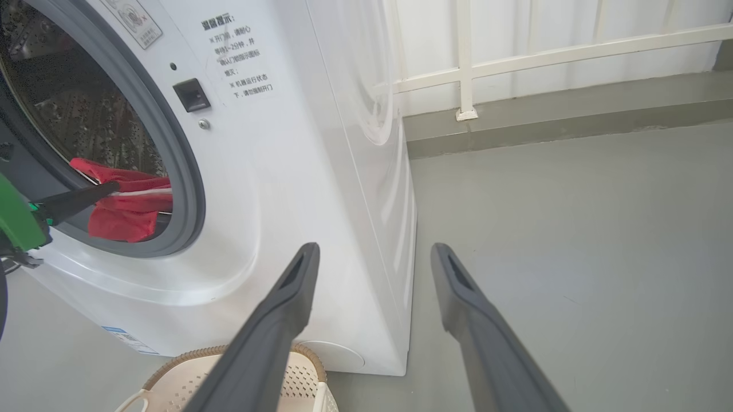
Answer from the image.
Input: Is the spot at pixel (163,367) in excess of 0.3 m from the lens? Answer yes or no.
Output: Yes.
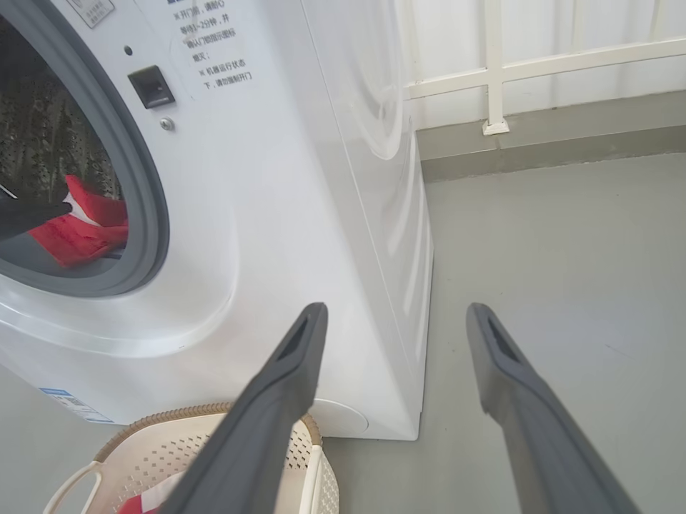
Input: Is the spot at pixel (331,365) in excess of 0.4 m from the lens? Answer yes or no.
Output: No.
